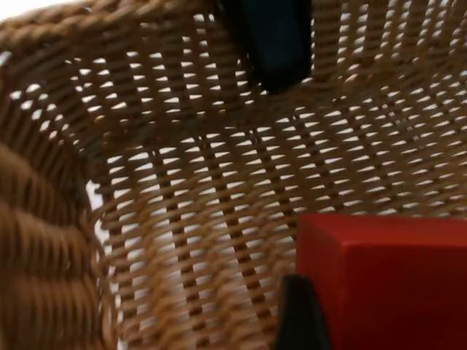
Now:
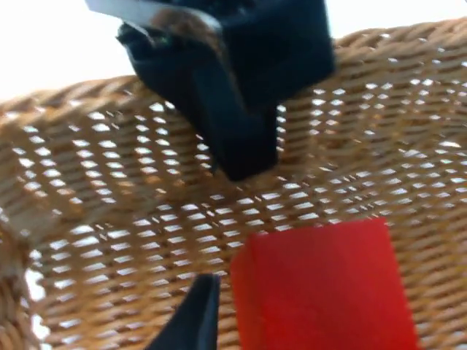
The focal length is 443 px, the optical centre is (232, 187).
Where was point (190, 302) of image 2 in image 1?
on the gripper
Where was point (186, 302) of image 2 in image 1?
on the gripper
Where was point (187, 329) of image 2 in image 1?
on the gripper
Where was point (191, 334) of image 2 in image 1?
on the gripper
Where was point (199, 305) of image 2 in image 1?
on the gripper
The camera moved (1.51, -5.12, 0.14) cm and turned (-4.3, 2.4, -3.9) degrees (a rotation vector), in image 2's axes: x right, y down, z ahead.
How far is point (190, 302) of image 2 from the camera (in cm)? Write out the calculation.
Same point in image 1: it moves with the camera, so can't triangulate
Depth ≈ 9.8 cm
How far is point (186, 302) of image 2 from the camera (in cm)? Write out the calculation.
Same point in image 1: it moves with the camera, so can't triangulate
Depth ≈ 9.9 cm
